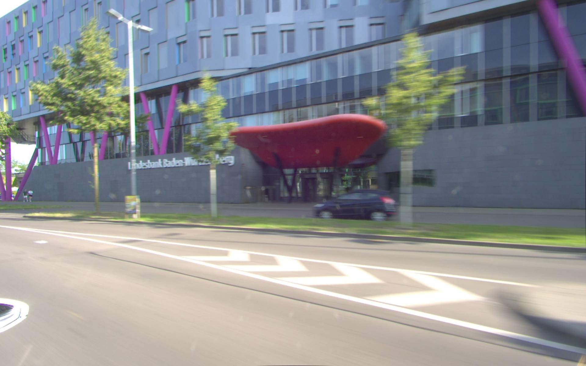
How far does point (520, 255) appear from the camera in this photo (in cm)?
689

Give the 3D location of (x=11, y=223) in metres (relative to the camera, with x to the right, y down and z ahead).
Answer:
(-13.38, 1.58, 14.20)

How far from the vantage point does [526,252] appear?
7308 millimetres

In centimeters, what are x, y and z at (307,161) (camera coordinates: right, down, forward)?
(117, -212, 2409)

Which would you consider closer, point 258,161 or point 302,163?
point 302,163

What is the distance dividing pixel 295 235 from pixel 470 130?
588 inches

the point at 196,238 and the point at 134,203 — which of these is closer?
the point at 196,238

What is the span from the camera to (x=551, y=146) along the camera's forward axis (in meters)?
17.0

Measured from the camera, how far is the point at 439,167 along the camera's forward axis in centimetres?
1963

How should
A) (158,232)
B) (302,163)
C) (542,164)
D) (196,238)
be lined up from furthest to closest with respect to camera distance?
1. (302,163)
2. (542,164)
3. (158,232)
4. (196,238)

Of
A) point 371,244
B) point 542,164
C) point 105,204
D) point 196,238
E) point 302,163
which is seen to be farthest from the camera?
point 105,204

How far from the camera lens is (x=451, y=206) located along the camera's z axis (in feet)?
63.5

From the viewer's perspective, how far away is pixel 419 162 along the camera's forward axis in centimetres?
2018

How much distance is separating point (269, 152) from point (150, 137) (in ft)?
59.0

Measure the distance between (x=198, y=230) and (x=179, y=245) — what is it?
3.13 meters

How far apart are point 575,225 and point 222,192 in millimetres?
24067

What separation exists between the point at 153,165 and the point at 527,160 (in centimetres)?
3216

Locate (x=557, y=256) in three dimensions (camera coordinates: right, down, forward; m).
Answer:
(6.03, 1.49, 6.84)

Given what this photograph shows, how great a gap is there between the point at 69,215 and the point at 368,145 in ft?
62.3

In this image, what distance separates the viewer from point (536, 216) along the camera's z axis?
1406cm

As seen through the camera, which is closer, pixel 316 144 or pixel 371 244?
pixel 371 244

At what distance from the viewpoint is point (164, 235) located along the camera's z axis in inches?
386

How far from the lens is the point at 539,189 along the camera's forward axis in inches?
680
